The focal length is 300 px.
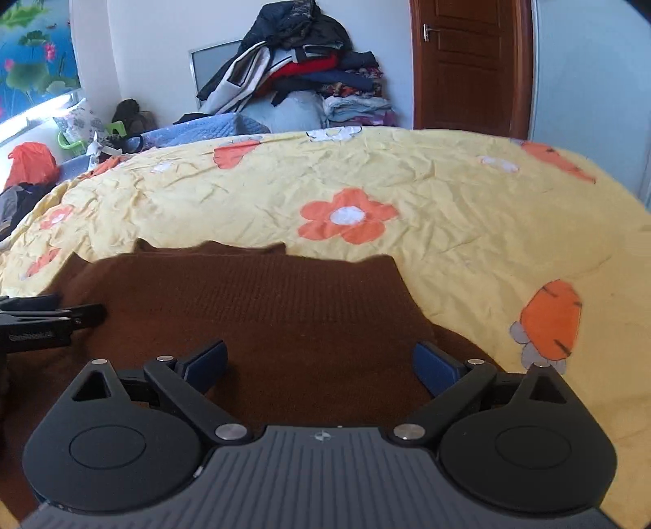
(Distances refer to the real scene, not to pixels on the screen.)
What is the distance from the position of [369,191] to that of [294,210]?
0.274ft

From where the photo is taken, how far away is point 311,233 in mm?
266

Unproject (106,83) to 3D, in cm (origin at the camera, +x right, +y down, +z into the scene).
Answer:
(-198.2, -175.9, 185.2)

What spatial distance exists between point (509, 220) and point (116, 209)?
1.684 ft

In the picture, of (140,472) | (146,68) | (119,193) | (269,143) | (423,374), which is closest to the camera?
(140,472)

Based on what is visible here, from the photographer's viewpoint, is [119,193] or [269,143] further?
[269,143]

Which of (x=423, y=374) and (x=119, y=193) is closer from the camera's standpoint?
(x=423, y=374)

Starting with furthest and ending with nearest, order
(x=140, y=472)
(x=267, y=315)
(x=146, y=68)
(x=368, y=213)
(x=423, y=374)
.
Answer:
(x=146, y=68)
(x=368, y=213)
(x=267, y=315)
(x=423, y=374)
(x=140, y=472)

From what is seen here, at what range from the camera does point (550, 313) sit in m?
0.16

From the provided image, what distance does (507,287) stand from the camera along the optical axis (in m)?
0.19

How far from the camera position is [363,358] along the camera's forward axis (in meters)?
0.16

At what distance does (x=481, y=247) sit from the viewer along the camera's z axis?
22.5 cm

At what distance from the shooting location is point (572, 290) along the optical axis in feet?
0.56

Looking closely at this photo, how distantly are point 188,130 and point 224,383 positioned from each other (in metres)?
0.90

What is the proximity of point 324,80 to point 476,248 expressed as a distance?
5.881ft

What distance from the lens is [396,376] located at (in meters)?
0.14

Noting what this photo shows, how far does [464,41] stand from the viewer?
1535mm

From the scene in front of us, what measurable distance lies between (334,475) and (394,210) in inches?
10.41

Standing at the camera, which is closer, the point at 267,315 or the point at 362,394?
the point at 362,394

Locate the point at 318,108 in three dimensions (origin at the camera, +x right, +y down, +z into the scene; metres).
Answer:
(-0.018, -1.013, 1.678)

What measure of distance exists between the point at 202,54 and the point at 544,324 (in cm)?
268.8

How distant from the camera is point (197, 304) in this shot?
203 millimetres

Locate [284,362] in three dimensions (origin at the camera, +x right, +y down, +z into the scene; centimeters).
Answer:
(-2.0, 4.8, 16.1)
